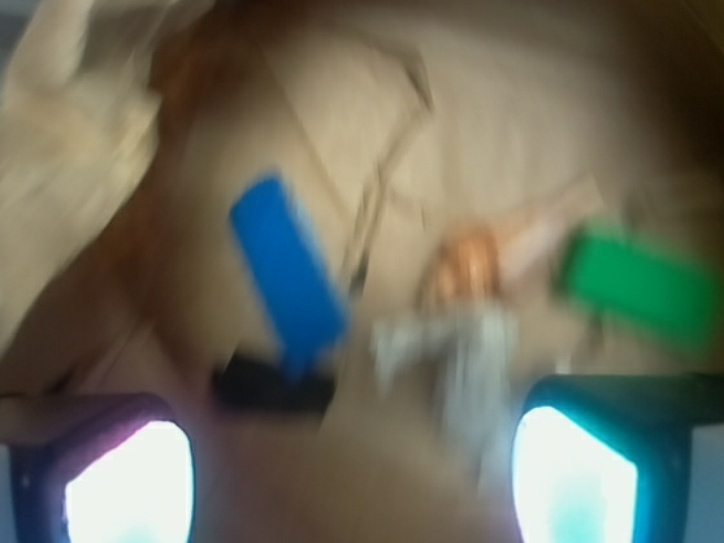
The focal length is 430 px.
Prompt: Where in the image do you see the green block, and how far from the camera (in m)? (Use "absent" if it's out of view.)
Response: [645, 282], 0.190 m

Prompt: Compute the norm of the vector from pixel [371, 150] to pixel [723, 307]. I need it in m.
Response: 0.177 m

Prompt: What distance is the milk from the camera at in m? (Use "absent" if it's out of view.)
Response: absent

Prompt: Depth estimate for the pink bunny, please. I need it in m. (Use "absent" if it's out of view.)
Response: absent

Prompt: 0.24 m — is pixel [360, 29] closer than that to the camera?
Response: yes

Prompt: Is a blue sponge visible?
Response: yes

